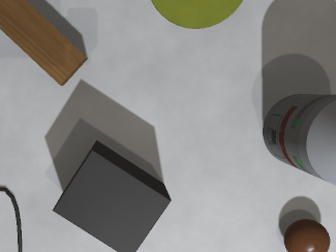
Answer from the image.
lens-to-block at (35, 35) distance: 43 cm
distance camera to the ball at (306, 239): 45 cm
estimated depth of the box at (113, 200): 39 cm
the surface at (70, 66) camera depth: 43 cm
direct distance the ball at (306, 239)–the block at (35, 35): 30 cm
